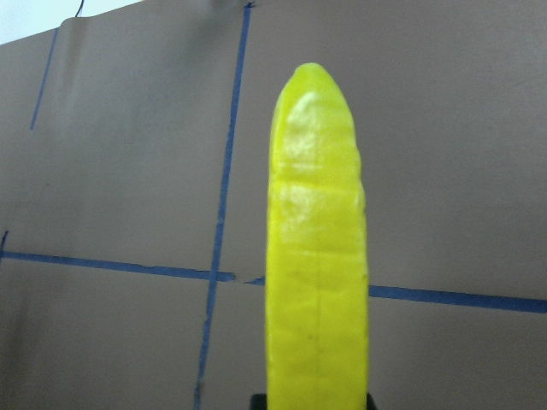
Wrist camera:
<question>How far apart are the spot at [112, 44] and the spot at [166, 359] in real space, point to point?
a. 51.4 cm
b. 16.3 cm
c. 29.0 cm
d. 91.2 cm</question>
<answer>a. 51.4 cm</answer>
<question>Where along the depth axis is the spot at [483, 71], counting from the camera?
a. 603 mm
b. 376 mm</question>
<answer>b. 376 mm</answer>
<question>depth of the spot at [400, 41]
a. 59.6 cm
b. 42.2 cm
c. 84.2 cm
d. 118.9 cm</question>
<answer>b. 42.2 cm</answer>
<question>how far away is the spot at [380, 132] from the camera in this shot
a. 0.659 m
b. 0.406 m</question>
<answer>b. 0.406 m</answer>
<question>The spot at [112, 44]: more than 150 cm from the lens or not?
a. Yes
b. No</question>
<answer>b. No</answer>
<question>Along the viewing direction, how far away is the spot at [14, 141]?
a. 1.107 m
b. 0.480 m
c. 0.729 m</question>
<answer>c. 0.729 m</answer>
